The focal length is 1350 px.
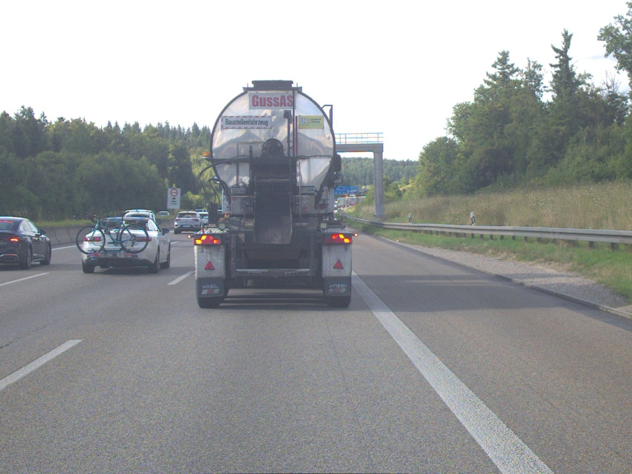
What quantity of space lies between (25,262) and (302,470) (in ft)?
90.2

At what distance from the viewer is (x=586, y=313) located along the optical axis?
787 inches

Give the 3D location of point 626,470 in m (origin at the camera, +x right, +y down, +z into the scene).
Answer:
(1.85, 1.38, 8.10)

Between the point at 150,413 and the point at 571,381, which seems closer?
the point at 150,413

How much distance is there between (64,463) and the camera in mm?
8268

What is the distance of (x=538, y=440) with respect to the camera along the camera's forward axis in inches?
356

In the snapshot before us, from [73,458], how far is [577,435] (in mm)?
3422

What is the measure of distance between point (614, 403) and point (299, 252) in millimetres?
10161

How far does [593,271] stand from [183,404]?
71.5ft

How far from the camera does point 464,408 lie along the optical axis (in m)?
10.6

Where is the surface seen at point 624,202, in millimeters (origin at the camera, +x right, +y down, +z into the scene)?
(10770, -1180, 47392)

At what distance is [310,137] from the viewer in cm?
2112

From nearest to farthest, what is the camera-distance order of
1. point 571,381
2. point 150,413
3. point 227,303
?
point 150,413
point 571,381
point 227,303

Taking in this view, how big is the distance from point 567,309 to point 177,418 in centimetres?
1184

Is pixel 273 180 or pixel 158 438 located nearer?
pixel 158 438

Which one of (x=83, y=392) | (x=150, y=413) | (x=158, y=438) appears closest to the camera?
(x=158, y=438)

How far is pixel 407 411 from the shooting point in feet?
34.2

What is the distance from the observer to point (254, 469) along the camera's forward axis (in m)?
8.05

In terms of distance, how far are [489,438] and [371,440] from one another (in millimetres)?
818

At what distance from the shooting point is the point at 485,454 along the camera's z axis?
28.3 ft

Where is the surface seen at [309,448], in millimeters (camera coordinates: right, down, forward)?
(-46, 1361, 8798)

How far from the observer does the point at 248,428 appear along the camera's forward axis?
31.3 feet

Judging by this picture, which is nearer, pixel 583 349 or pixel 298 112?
pixel 583 349
